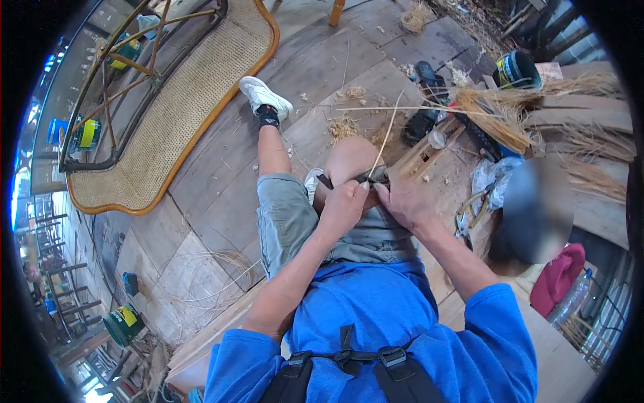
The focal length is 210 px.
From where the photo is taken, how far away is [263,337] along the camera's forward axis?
0.880 feet

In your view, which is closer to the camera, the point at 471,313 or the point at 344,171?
the point at 471,313

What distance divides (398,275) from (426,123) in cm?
65.2

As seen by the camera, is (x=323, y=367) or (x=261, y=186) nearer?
(x=323, y=367)

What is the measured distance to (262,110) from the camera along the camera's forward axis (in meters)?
0.661

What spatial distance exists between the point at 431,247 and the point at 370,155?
0.203 meters

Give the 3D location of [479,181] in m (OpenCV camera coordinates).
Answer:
(0.436, -0.077, 0.472)

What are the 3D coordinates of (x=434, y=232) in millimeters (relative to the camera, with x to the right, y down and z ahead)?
(178, 42, 312)

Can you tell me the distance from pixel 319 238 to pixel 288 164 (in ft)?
1.236

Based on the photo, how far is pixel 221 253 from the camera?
0.822 metres

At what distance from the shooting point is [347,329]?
0.807 ft

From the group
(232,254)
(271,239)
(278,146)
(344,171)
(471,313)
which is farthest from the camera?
(232,254)

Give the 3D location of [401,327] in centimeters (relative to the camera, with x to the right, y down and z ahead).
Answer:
(10.1, 16.5, 23.7)

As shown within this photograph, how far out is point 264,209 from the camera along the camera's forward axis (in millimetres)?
502

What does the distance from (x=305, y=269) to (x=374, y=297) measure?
118mm

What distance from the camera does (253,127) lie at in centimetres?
78.1

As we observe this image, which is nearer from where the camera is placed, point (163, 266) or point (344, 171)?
point (344, 171)

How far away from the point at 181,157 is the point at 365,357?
3.306 feet

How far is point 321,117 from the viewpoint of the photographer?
0.766 meters

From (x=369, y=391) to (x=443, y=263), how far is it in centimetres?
23.5

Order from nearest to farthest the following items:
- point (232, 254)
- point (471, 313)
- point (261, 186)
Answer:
point (471, 313), point (261, 186), point (232, 254)

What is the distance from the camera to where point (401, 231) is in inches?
15.30

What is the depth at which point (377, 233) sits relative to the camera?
0.375 m
